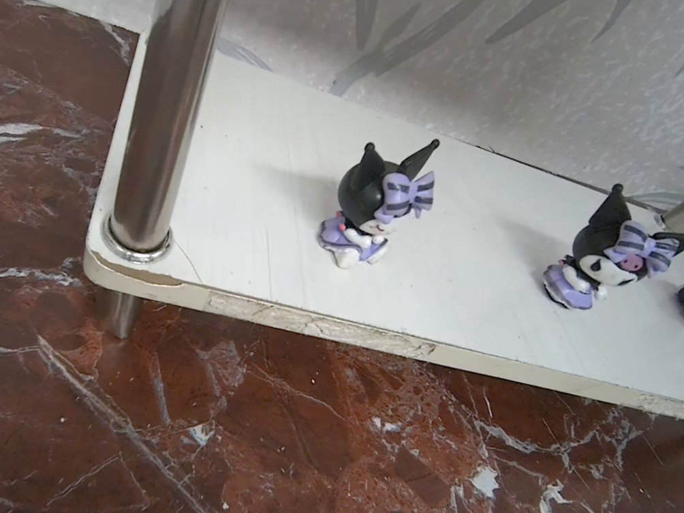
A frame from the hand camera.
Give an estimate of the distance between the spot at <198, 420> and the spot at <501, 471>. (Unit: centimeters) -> 18.9 cm
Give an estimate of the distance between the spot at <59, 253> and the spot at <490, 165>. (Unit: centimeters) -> 32.9 cm
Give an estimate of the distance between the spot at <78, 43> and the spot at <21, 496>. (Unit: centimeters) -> 34.3 cm
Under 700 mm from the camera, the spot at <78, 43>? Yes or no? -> Yes
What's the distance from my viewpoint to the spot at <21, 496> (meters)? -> 0.155 m
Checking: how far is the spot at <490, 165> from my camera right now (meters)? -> 0.410 m
